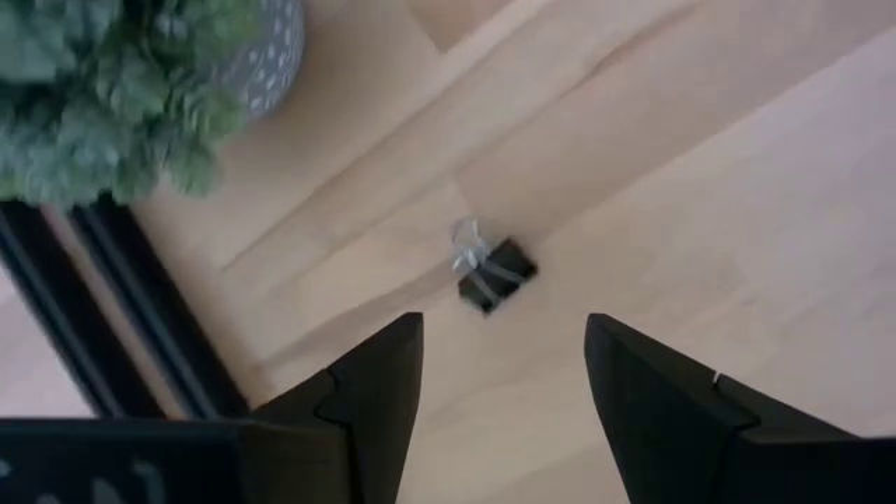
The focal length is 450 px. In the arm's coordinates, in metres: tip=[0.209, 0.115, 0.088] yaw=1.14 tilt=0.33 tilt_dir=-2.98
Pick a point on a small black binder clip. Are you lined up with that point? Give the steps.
Small black binder clip: pixel (496, 268)
Spot straight below the gripper: (515, 284)
Offset right in the image ~ -0.009 m
Offset up in the image ~ 0.007 m
Image right, in the arm's axes = (cos(yaw), sin(yaw)) = (cos(1.14), sin(1.14)) = (0.418, 0.909)
Image up, in the arm's axes = (-sin(yaw), cos(yaw)) = (-0.909, 0.418)
Move = offset right * image right + offset up * image up = -0.009 * (0.418, 0.909) + 0.007 * (-0.909, 0.418) = (-0.010, -0.005) m
Goal = tip + move = (0.209, 0.115) + (-0.010, -0.005) = (0.199, 0.110) m
Length of the move = sqrt((-0.010)**2 + (-0.005)**2) = 0.011 m
Lined up (within 0.02 m)? 0.011 < 0.02, so yes
